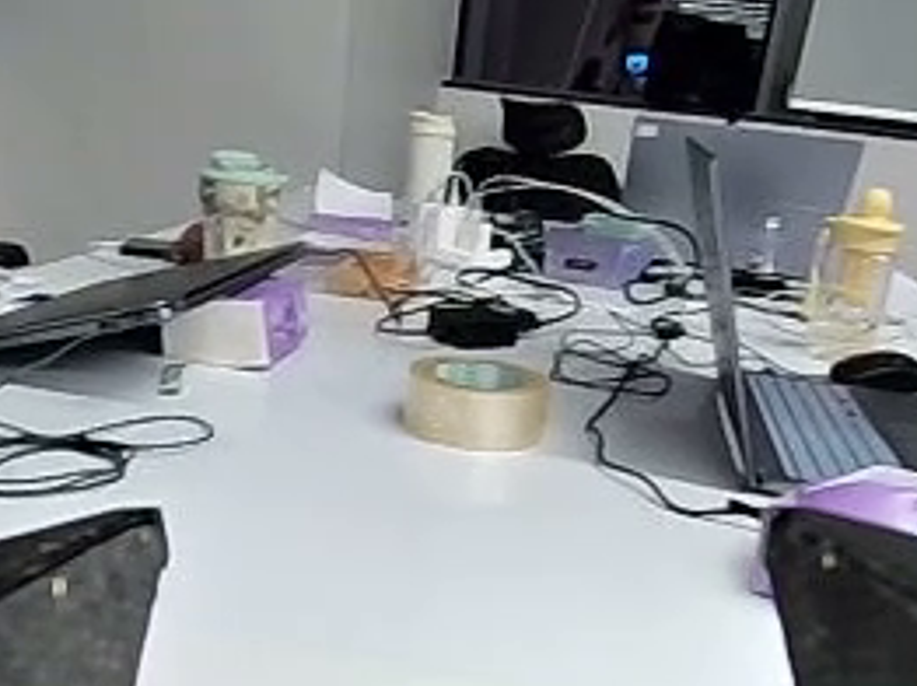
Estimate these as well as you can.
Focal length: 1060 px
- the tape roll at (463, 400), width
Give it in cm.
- About 10.4 cm, judging by the image.
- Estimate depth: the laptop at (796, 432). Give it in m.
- It's roughly 0.858 m from the lens.
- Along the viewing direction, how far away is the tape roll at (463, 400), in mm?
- That's 766 mm.
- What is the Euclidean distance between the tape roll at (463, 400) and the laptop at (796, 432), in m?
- The distance is about 0.283 m.
